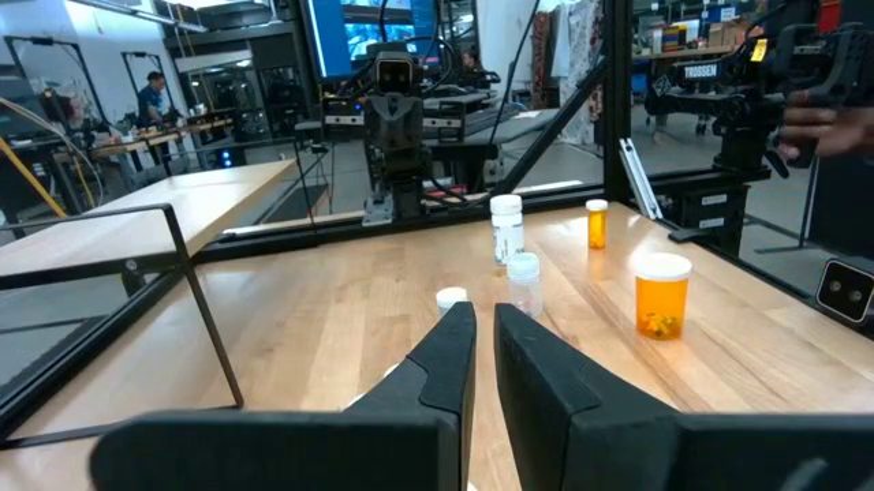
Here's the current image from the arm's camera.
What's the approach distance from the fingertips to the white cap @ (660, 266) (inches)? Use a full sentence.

For the fingertips to be even with the white cap @ (660, 266), the arm must advance 9.9 inches.

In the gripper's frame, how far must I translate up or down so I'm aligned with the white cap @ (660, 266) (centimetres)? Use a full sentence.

The up/down move of the end effector in its own frame that lines it up with the white cap @ (660, 266) is 8.5 centimetres down.

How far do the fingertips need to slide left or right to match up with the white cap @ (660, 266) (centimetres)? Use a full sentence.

Laterally, the white cap @ (660, 266) lies away from the gripper tips by 17.6 centimetres right.

